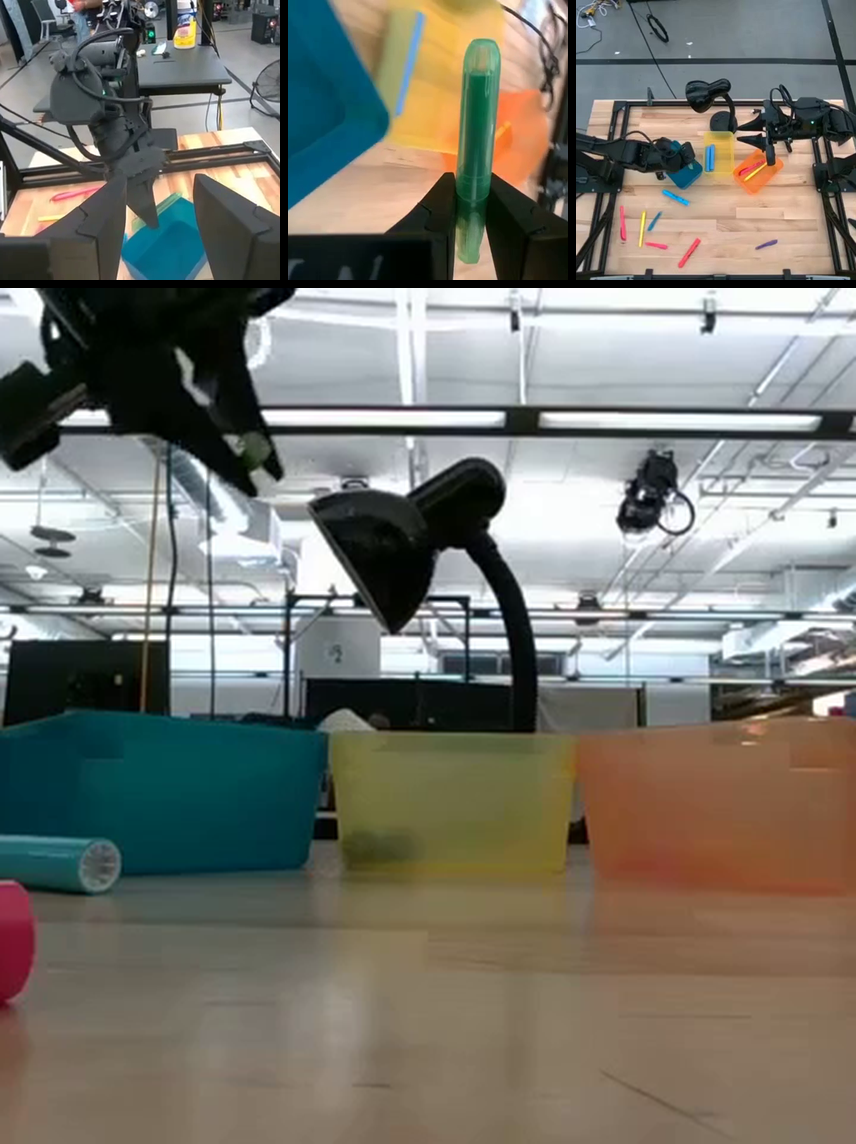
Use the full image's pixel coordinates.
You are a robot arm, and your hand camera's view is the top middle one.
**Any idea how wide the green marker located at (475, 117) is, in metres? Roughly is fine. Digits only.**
0.01

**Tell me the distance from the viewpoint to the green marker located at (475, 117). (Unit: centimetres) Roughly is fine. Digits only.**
8

